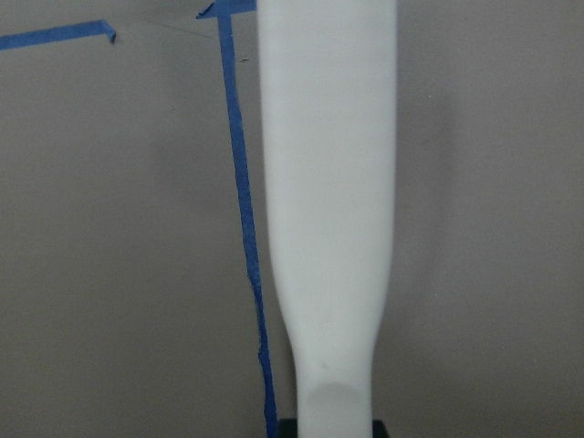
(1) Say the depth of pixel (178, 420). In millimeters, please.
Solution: 341
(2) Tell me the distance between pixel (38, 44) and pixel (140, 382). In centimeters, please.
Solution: 27.3
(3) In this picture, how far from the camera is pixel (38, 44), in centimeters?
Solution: 31.3
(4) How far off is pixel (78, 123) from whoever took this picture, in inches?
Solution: 12.5
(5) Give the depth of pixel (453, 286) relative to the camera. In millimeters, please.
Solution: 311
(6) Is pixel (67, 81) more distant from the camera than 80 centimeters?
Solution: Nope.
